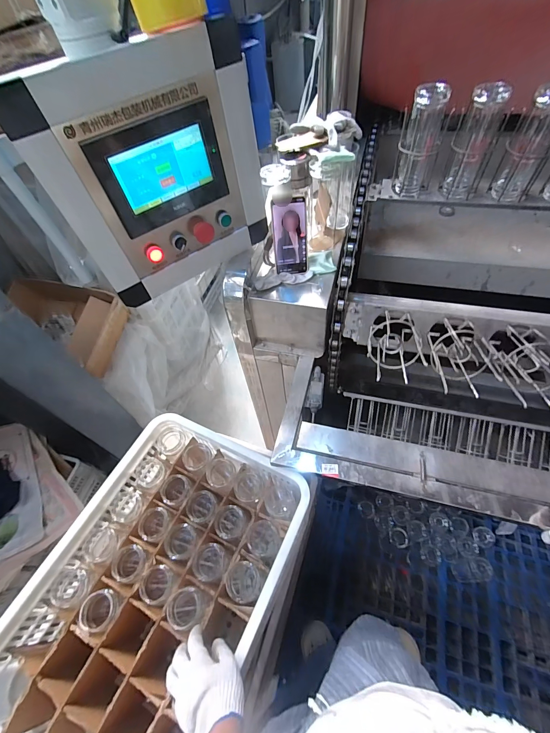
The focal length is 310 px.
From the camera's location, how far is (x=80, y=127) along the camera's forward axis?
43.2 cm

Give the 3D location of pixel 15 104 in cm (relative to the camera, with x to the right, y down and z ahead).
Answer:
(-31.4, -31.8, 38.1)

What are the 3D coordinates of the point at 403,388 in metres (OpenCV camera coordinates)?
(0.594, 0.101, 1.455)

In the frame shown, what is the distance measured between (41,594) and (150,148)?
0.840m

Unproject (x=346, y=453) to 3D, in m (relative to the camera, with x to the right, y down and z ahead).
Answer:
(0.151, 0.184, 0.662)

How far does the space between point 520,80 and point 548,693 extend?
1.882 meters

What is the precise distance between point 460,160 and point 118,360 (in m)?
1.510

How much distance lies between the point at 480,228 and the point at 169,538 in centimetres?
123.6

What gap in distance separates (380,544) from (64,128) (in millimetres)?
1562

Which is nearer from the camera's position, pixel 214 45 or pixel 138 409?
pixel 214 45

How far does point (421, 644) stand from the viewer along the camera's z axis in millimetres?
1106

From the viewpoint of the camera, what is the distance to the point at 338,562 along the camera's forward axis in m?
1.274

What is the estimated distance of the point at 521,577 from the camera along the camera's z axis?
1208 millimetres

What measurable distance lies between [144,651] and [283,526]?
0.329 metres

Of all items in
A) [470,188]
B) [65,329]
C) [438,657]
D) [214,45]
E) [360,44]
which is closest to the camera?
[214,45]

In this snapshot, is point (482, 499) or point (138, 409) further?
point (138, 409)

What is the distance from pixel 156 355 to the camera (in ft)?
5.467

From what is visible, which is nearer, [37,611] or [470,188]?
[37,611]

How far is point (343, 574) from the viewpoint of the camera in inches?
49.34

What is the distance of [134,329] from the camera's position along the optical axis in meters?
1.600

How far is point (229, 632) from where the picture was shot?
2.350 feet

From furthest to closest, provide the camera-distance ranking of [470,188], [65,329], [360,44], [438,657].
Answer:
[65,329] → [438,657] → [360,44] → [470,188]

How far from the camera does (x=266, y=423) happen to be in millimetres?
1164
